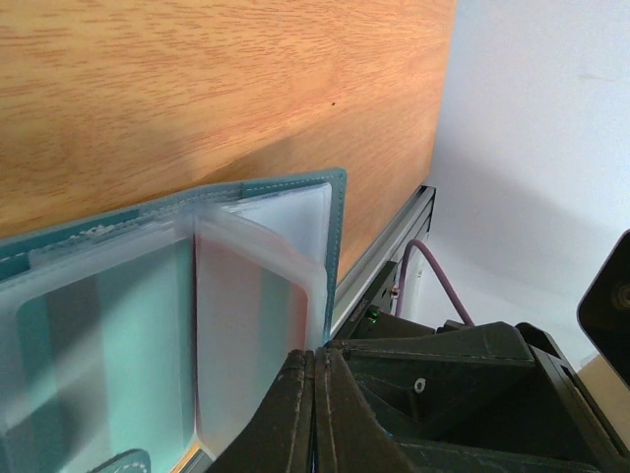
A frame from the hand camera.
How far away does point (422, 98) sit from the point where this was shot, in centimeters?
From the viewpoint of this photo, point (422, 98) is 38.7 centimeters away.
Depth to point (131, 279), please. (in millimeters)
The camera sees point (131, 279) at a depth of 104 millimeters.
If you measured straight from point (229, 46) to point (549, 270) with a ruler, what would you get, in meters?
In the real scene, point (229, 46) and point (549, 270) are separated by 0.562 meters, point to point.
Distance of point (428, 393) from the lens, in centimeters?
The range from the camera to point (428, 393) is 15.1 centimeters.
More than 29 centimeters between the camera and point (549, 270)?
Yep.
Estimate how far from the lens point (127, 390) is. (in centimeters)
The distance from the camera to point (127, 390) is 11.2 centimeters.
